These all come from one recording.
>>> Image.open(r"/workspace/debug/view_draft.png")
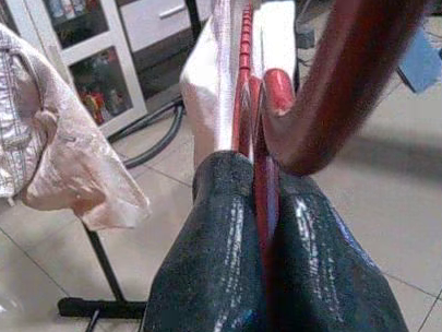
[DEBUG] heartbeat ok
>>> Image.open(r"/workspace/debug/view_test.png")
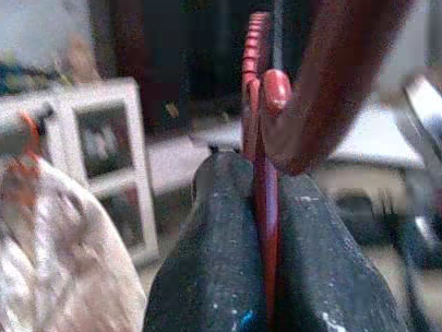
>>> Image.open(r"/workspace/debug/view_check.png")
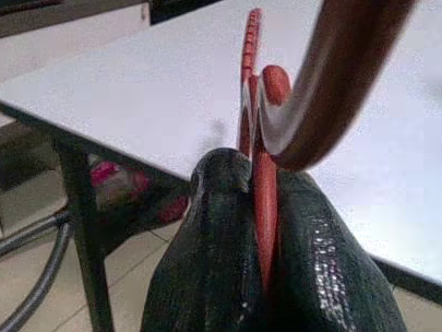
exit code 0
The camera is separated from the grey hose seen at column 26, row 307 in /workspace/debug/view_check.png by 37.9 inches.
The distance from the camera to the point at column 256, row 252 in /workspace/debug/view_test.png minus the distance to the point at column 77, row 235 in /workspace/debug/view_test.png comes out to -27.9 inches.
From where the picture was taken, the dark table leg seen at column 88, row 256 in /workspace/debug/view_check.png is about 23.4 inches away.
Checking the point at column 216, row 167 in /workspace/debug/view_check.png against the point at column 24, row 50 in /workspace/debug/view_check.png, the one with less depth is the point at column 216, row 167 in /workspace/debug/view_check.png.
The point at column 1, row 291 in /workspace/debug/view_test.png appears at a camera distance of 31.9 inches.
